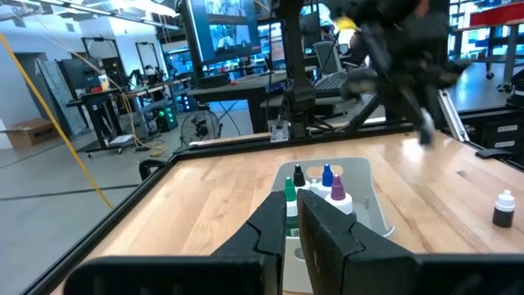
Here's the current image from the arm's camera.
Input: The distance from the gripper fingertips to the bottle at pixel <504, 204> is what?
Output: Around 14.7 inches to the bottle at pixel <504, 204>.
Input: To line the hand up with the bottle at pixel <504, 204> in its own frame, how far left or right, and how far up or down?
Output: You'd move 11.6 inches to the right and 4.8 inches down.
